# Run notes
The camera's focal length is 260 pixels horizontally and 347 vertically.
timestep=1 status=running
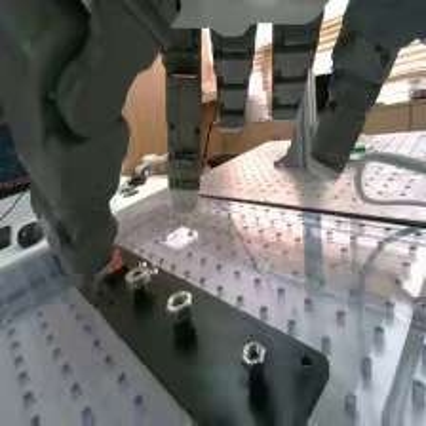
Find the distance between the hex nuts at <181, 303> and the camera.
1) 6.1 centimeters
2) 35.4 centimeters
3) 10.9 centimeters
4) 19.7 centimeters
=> 4
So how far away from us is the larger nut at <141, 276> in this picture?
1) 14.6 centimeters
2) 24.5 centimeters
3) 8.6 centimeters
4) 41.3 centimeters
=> 2
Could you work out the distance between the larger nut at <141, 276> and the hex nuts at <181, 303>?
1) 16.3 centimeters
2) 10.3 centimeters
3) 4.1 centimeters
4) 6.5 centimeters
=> 4
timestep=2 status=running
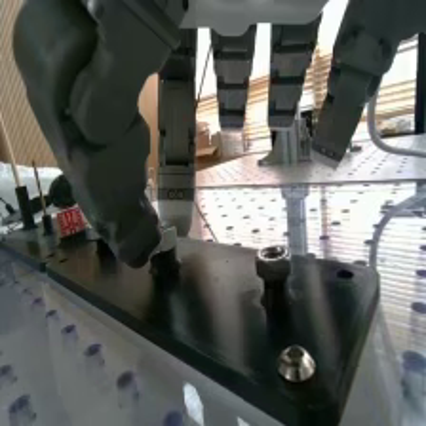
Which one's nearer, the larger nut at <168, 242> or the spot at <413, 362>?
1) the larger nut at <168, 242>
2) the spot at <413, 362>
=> 2
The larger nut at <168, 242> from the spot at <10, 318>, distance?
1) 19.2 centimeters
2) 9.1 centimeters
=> 2
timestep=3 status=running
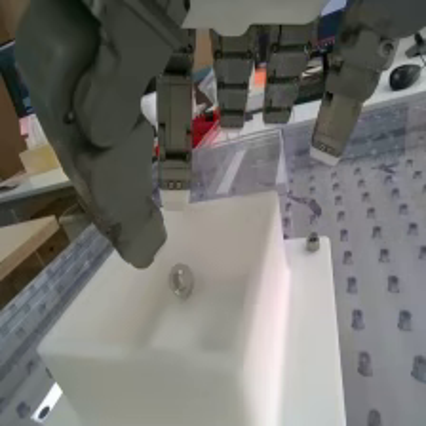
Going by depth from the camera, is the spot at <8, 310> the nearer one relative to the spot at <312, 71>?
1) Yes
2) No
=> 1
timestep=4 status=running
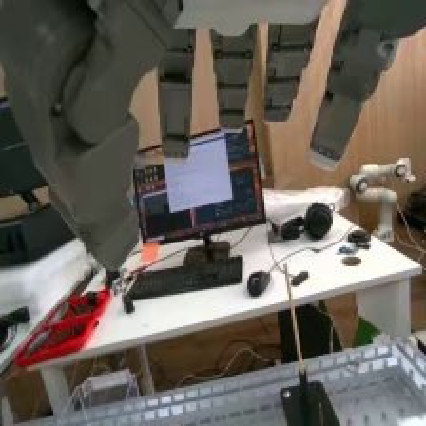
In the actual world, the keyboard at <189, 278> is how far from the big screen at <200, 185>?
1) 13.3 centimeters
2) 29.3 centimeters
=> 2
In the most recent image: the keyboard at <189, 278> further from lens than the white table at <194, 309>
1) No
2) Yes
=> 2
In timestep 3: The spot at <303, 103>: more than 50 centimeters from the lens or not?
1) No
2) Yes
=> 2
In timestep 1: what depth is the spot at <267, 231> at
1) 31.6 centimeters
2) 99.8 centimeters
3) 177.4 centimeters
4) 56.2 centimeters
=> 1
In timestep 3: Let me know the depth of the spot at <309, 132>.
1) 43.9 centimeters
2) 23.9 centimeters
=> 1
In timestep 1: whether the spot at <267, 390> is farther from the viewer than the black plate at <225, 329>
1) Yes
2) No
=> 2
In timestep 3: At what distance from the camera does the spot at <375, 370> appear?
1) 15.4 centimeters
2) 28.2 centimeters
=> 1
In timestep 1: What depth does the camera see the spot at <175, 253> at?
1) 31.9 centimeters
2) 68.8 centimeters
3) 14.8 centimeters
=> 1
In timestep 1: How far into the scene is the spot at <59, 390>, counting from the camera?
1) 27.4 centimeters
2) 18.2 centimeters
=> 2
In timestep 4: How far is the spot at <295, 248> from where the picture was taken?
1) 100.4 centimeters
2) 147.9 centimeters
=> 1
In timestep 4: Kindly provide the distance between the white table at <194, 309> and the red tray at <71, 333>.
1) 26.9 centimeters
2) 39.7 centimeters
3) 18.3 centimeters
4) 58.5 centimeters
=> 2
